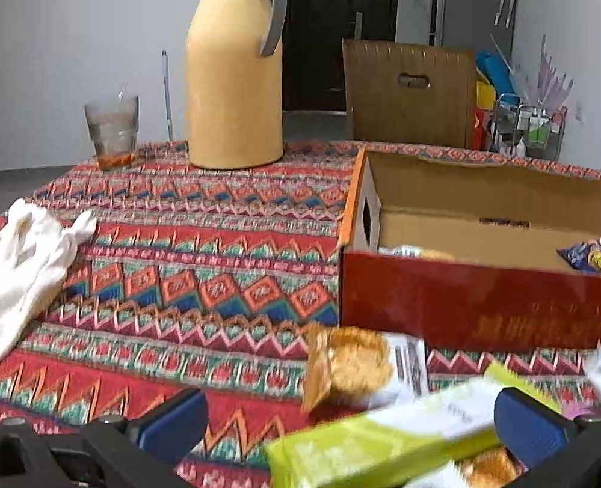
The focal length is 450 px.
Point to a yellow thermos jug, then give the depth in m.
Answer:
(236, 61), 0.552 m

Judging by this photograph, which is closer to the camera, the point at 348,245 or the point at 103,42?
the point at 348,245

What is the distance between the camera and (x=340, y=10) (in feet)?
14.095

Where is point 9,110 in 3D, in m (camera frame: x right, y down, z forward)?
(-2.275, -1.066, 2.857)

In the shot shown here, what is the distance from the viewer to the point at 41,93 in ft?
9.107

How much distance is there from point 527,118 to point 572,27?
551mm

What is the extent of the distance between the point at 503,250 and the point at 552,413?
0.334 meters

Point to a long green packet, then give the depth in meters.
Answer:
(378,451), 0.177 meters

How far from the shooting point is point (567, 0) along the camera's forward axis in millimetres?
1707

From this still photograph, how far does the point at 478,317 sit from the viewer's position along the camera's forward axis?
25.9cm

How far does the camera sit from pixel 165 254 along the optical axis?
0.401 metres

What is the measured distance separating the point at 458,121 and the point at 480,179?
845mm

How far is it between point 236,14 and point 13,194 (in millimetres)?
3008

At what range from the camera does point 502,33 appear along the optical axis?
261.1 centimetres

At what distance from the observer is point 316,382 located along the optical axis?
235 mm

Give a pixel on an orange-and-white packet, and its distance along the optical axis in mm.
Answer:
(360,367), 235 mm

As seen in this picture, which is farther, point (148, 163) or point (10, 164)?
point (10, 164)

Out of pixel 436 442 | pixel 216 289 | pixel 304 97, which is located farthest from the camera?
pixel 304 97

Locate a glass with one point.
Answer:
(113, 133)

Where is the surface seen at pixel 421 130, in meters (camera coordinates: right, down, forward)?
(0.329, -0.322, 1.194)

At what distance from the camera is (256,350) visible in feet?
0.924

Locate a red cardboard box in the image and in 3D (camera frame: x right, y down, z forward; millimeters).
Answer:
(528, 310), at (139, 39, 249)
